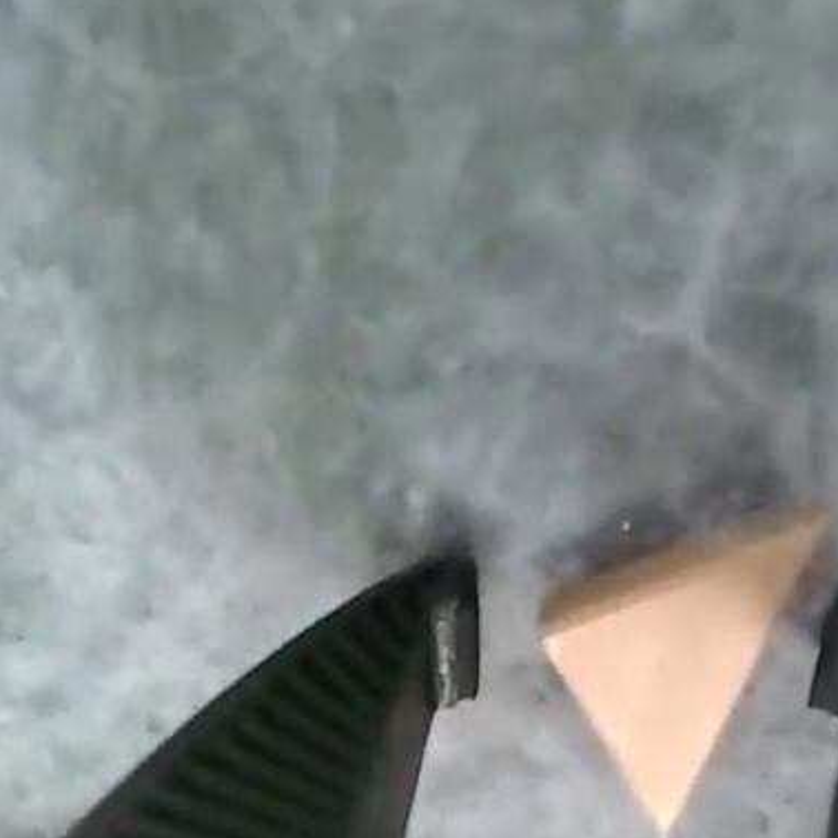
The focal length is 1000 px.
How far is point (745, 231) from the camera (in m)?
0.099
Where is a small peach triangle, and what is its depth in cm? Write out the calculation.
Pixel: (672, 663)
Endpoints: (574, 587), (750, 678)
Span in pixels = sqrt((750 - 574)^2 + (678 - 587)^2) = 198 px
Actual span ≈ 2.3 cm
Distance from the camera = focal length * actual span / span in pixels = 1000 * 2.3 / 198 = 11.6 cm
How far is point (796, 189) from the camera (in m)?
0.097
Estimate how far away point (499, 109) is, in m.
0.097
